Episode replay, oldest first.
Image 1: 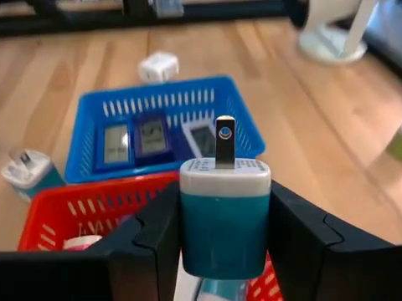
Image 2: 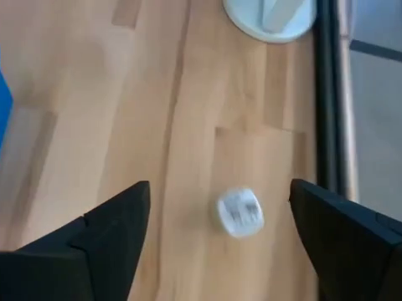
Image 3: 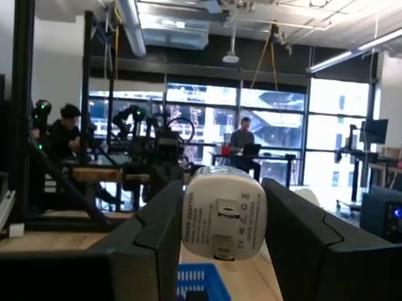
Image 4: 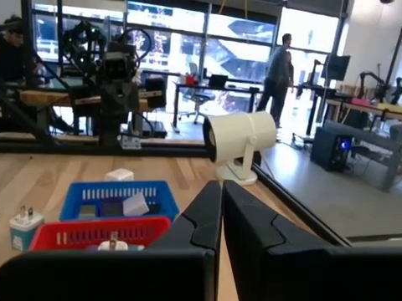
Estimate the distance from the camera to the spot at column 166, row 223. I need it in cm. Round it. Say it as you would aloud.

thirty-six centimetres

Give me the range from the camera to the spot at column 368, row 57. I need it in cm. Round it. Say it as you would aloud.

four hundred thirty-five centimetres

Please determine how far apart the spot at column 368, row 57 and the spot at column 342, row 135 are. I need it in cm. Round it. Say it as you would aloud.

two hundred nine centimetres

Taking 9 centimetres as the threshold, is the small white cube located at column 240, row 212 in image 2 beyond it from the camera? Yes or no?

yes

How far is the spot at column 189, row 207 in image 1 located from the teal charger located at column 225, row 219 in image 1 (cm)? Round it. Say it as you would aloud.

one centimetre

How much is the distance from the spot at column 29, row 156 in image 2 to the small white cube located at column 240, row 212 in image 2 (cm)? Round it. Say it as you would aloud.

seventeen centimetres

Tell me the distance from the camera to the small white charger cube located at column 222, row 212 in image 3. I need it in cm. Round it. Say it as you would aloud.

ten centimetres

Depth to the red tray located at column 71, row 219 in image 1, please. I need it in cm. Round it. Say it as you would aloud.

twenty centimetres

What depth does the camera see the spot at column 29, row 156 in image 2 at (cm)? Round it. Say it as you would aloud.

twenty-one centimetres

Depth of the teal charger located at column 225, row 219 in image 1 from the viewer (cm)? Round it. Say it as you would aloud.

eight centimetres

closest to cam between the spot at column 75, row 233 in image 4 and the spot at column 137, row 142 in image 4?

the spot at column 75, row 233 in image 4

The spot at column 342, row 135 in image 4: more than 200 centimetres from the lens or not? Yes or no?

yes

